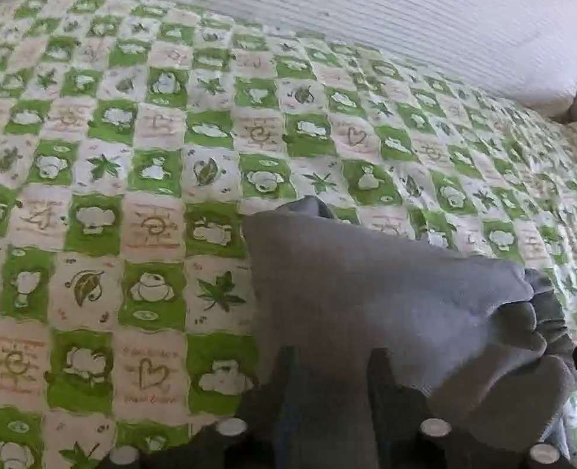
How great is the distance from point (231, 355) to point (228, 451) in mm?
107

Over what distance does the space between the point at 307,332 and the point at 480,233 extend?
0.18 m

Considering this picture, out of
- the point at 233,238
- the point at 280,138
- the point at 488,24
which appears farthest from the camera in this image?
the point at 488,24

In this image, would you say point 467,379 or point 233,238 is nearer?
point 467,379

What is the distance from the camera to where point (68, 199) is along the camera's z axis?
200mm

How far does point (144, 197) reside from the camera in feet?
0.71

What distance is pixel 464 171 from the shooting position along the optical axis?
300mm

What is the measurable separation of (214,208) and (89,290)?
3.61 inches

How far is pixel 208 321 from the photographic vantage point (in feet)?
0.59

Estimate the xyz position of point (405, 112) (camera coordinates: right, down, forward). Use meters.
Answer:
(0.112, -0.121, 0.328)

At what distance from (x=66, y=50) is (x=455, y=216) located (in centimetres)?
38.0

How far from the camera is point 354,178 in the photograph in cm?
26.1

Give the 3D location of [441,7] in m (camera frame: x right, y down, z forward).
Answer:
(0.194, -0.315, 0.389)

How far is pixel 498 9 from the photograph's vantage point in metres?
0.39

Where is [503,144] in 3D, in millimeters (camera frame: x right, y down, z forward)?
(246, -110, 360)

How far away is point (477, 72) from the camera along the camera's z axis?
47.4 cm

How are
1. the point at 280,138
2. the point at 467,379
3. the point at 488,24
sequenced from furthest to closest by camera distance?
1. the point at 488,24
2. the point at 280,138
3. the point at 467,379

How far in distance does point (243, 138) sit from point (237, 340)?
0.491 ft

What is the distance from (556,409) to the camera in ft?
0.44

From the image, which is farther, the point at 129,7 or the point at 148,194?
the point at 129,7

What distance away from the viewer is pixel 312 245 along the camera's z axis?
0.551 ft

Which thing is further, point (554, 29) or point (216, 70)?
point (554, 29)

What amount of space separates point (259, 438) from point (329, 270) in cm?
10.0
